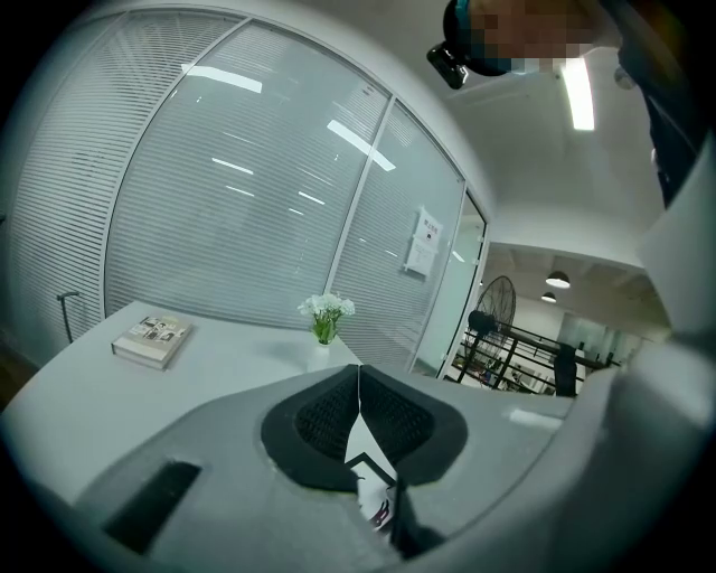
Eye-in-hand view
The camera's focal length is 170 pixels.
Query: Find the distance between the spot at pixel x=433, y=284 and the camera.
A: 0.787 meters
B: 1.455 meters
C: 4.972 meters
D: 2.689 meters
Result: B
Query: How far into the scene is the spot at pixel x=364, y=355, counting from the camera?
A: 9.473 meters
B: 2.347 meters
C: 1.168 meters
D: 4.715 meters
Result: C
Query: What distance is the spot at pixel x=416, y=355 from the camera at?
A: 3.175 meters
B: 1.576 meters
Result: B
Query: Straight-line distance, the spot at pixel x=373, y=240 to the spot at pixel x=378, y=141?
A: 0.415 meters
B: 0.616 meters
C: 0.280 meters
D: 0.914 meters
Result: B
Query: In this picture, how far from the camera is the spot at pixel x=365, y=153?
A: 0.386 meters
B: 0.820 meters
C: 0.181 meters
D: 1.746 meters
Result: B
